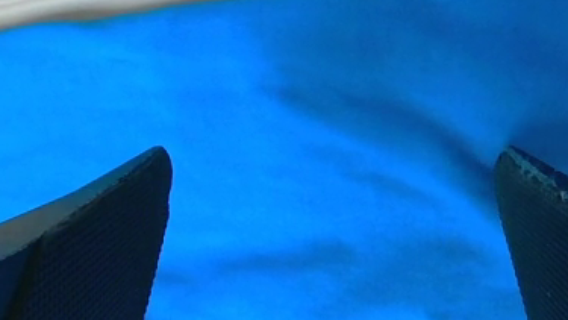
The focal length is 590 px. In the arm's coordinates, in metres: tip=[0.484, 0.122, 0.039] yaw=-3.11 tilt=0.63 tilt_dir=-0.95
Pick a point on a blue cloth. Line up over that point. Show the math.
Blue cloth: at (337, 302)
Going straight down, the gripper lands at: (358, 133)
Offset right in the image ~ -0.007 m
Offset up in the image ~ -0.062 m
Image right, in the arm's axes = (cos(yaw), sin(yaw)) = (cos(-3.11), sin(-3.11)) = (-1.000, -0.032)
Image up, in the arm's axes = (-sin(yaw), cos(yaw)) = (0.032, -1.000)
Move = offset right * image right + offset up * image up = -0.007 * (-1.000, -0.032) + (-0.062) * (0.032, -1.000) = (0.005, 0.062) m
New position = tip + move = (0.484, 0.122) + (0.005, 0.062) = (0.489, 0.184) m
Length of the move = sqrt(0.005**2 + 0.062**2) = 0.062 m
Lined up before the move (within 0.02 m)? 0.062 >= 0.02, so no
